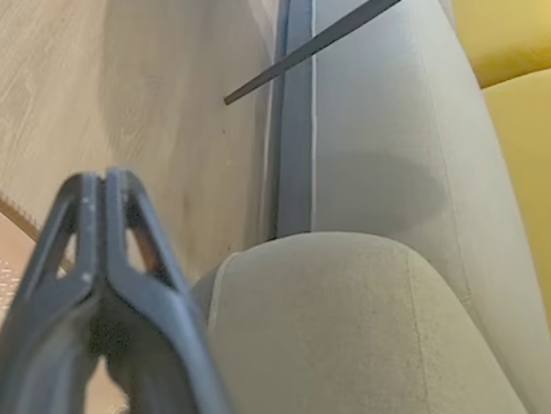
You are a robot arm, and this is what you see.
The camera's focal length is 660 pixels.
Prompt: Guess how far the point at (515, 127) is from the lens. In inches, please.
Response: 81.6 inches

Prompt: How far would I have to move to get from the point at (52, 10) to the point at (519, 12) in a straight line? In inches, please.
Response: 71.4 inches

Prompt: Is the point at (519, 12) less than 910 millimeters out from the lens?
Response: Nope

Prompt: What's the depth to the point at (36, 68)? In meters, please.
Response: 0.778 meters

